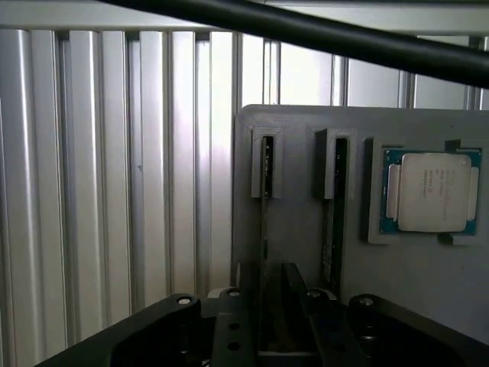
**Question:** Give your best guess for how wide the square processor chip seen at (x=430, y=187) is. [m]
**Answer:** Somewhere near 0.051m.

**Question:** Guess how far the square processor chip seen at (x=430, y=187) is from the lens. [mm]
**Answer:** Approximately 158mm.

